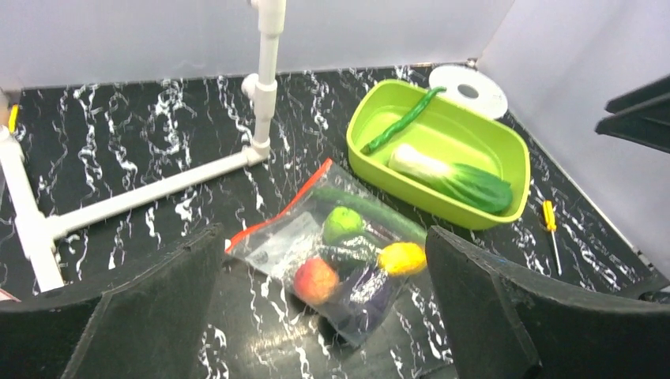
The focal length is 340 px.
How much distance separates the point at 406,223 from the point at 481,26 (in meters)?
0.722

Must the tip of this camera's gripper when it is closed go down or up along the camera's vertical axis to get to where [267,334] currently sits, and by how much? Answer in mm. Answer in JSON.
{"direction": "down", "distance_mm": 182}

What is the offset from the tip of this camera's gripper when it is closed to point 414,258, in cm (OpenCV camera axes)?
(12.9, 8.0, 35.7)

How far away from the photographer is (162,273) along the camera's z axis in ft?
0.316

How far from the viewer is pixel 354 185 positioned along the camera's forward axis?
2.093 ft

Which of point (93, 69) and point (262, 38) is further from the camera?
point (93, 69)

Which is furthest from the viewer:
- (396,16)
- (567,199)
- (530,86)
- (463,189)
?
(530,86)

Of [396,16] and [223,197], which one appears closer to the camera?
[223,197]

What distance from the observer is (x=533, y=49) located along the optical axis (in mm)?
887

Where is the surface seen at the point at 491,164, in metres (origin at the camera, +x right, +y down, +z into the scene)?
(0.367, -0.064, 0.766)

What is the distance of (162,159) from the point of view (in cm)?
61.9

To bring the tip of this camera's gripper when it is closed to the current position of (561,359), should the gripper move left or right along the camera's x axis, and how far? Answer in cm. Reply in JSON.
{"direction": "right", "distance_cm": 4.7}

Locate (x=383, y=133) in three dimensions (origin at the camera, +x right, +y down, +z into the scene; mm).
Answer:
(114, -125, 716)

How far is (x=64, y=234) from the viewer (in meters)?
0.495

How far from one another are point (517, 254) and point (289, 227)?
0.439 m

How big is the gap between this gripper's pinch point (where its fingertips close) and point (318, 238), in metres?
0.412

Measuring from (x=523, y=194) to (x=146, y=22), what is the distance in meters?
0.779

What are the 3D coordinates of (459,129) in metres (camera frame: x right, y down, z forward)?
(0.299, -0.145, 0.781)

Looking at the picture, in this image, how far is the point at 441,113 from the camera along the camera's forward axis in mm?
775

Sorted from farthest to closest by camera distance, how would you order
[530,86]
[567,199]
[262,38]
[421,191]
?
[530,86]
[567,199]
[421,191]
[262,38]

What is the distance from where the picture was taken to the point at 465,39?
0.971m

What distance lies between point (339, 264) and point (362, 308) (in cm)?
6.9

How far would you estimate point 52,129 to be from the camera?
61.2 cm

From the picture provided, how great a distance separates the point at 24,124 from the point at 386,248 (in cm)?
67.4

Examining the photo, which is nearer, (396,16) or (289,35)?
(289,35)

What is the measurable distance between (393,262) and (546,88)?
27.81 inches

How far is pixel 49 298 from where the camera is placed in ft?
0.238
